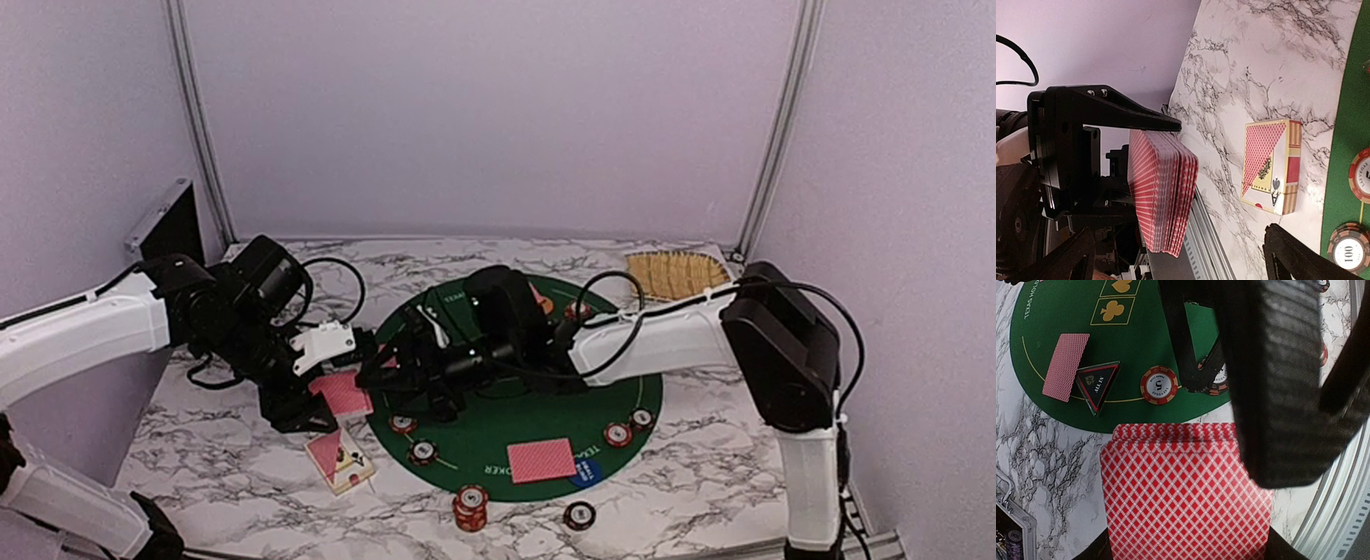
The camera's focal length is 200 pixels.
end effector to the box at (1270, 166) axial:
0.088 metres.
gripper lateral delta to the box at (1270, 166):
0.089 metres right.
